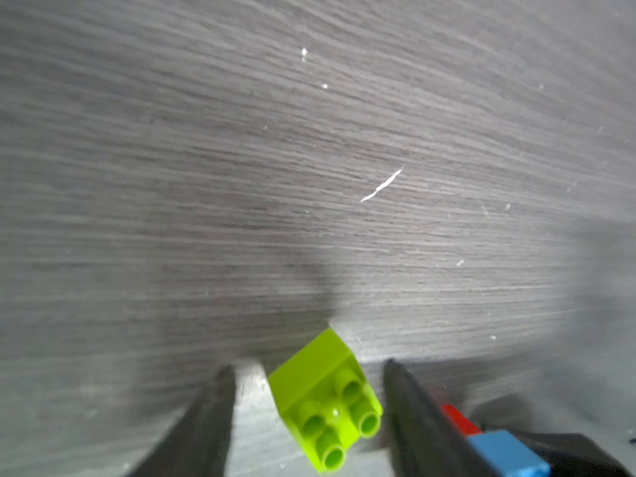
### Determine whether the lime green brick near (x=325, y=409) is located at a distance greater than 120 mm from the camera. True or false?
false

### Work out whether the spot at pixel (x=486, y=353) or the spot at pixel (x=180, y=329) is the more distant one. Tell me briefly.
The spot at pixel (x=486, y=353) sits farther back.

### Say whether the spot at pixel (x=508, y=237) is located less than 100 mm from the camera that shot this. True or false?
false

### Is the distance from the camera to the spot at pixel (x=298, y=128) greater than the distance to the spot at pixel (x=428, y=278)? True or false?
false

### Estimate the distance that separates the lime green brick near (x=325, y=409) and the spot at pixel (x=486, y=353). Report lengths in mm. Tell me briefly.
That's roughly 112 mm.

